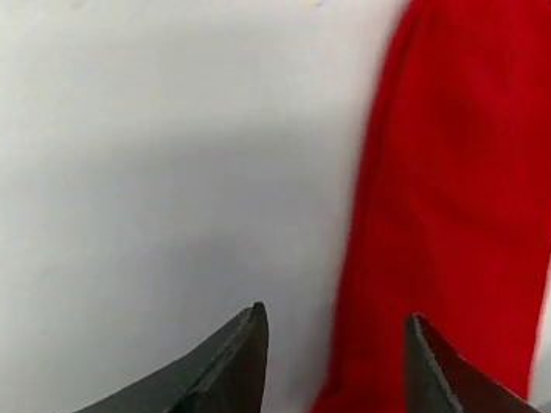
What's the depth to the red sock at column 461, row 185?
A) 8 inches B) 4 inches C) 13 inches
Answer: A)
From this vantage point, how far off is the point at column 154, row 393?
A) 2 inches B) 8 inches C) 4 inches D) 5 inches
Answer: C)
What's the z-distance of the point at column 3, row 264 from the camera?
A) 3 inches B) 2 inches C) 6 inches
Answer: C)
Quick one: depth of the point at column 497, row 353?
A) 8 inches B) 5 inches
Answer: A)
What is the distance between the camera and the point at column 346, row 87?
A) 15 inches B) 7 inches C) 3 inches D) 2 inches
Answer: B)
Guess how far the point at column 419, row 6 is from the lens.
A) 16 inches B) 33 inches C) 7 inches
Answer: C)
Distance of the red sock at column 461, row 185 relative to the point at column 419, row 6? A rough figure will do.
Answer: 2 inches
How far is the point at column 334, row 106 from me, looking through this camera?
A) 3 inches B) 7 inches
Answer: B)
